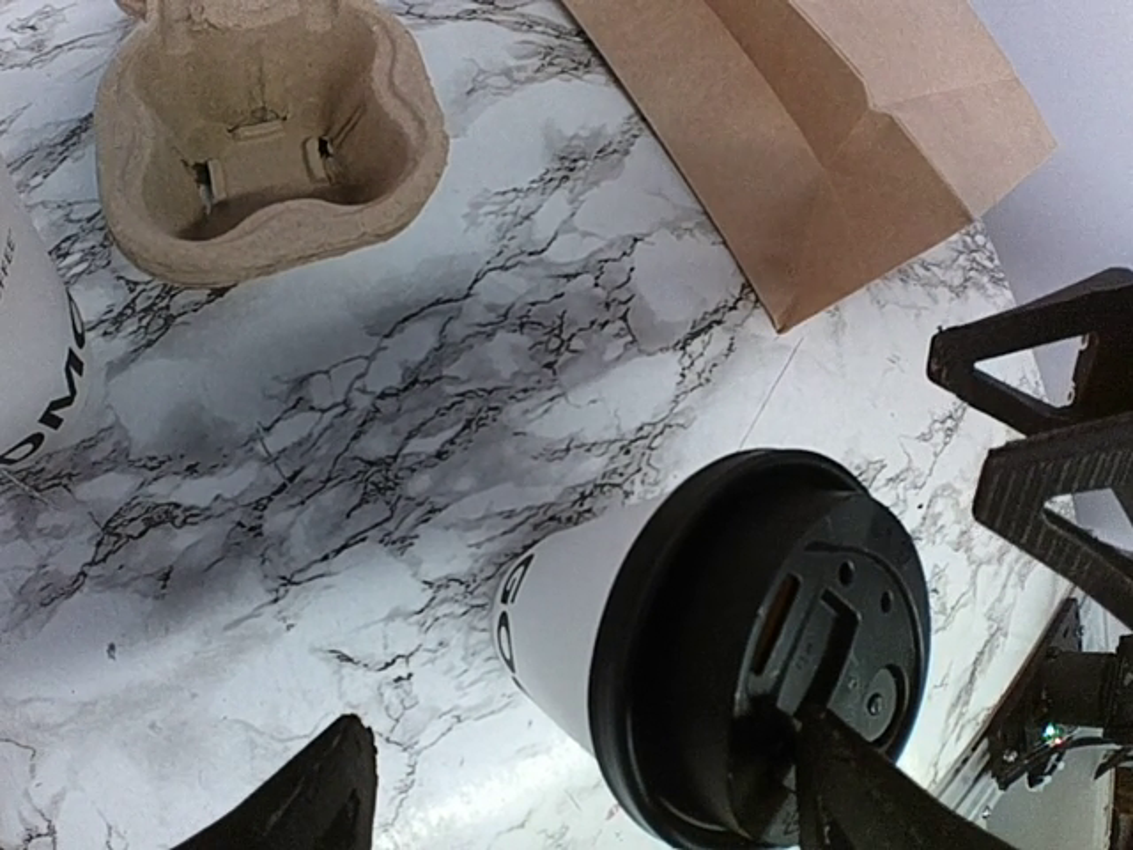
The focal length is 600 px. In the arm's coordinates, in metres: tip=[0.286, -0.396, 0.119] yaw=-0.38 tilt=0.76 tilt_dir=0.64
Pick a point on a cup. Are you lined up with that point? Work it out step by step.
Cup: at (670, 627)
Where the gripper would land, going straight down: (583, 748)
Gap right in the picture ≈ 0.012 m
Gap up in the picture ≈ 0.021 m
Picture right, in the arm's axes = (cos(yaw), sin(yaw)) = (cos(-0.38), sin(-0.38)) = (0.929, -0.371)
Picture up, in the arm's axes = (-sin(yaw), cos(yaw)) = (0.371, 0.929)
Move = gap right · picture right + gap up · picture up = 0.012 · (0.929, -0.371) + 0.021 · (0.371, 0.929) = (0.019, 0.015) m
New position = tip + move = (0.286, -0.396) + (0.019, 0.015) = (0.305, -0.381) m
Length of the move = √(0.019² + 0.015²) = 0.024 m
Lined up (within 0.02 m)? 0.024 ≥ 0.02, so no
